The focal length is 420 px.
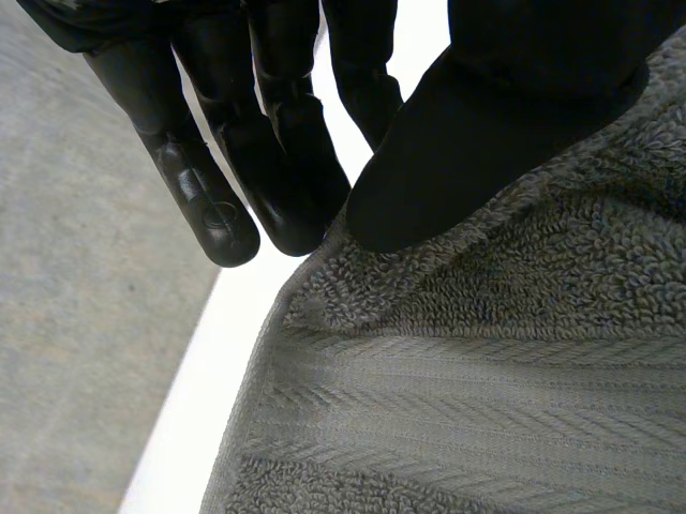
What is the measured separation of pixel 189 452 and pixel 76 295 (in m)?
0.247

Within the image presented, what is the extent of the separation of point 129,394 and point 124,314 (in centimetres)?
10.9

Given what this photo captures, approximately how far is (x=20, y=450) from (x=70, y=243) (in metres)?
0.254

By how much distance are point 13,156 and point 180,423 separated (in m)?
0.365

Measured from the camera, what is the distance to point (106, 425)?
54.7 centimetres

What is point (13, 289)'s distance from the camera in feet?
1.598

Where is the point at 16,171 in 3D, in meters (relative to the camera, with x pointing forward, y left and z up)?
(0.483, 0.379, 0.103)

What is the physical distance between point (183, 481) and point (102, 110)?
44.8 cm

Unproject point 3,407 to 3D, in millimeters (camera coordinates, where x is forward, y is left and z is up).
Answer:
(489, 399, -173)

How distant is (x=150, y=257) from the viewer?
1.850 feet

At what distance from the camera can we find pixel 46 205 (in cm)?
49.9

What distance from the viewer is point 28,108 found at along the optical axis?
1.589ft

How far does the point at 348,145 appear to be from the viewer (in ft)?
1.522

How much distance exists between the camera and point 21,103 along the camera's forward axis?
18.93 inches

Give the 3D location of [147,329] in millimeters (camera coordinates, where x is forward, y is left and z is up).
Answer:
(567, 266, -93)

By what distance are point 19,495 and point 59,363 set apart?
161 mm

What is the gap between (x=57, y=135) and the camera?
501mm

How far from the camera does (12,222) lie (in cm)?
48.3
